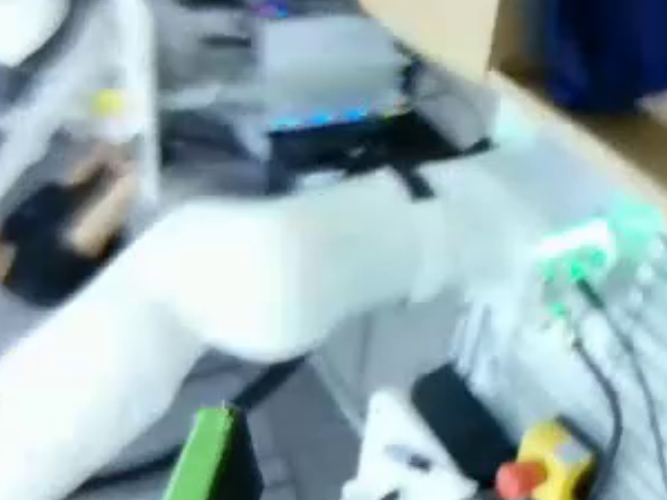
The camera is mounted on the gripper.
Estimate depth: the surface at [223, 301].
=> Maybe 58.2 centimeters.
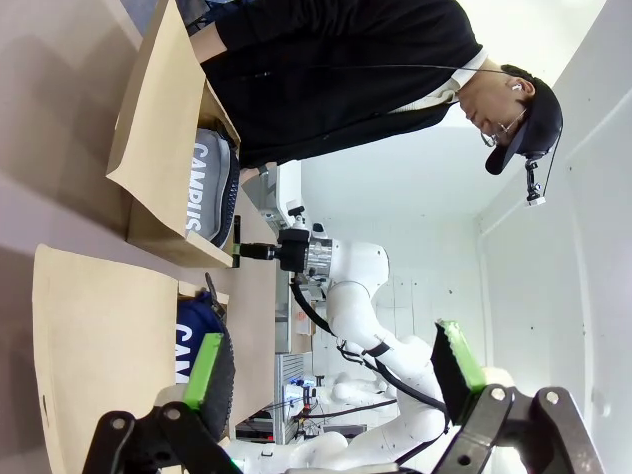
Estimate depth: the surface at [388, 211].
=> Maybe 416.1 centimeters.
